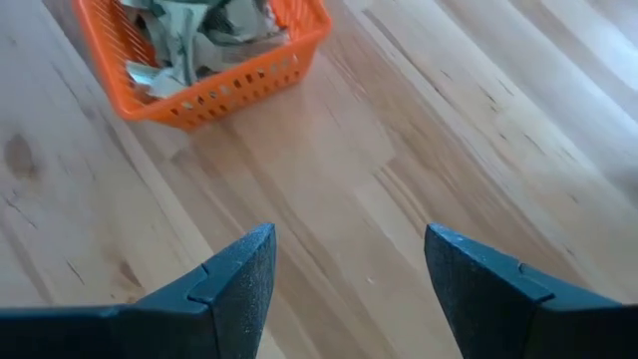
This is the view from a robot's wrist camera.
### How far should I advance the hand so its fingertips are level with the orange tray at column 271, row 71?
9.6 cm

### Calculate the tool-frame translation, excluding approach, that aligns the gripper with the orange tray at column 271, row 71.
4.0 cm left, 4.9 cm up

